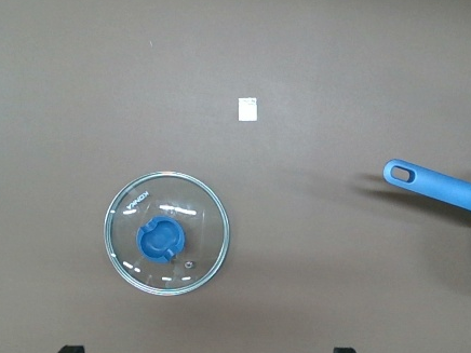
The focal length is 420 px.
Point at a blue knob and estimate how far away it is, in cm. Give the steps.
Position in the image: (161, 238)
Edge pixels: (144, 254), (177, 223)
Size in pixels = √((177 - 144)² + (254 - 223)²) = 45 px
Actual size ≈ 5.8 cm
Depth = focal length × actual size / size in pixels = 420 × 5.8 / 45 = 54.1 cm
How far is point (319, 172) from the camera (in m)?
0.574
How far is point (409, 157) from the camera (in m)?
0.571
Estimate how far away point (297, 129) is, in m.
0.570
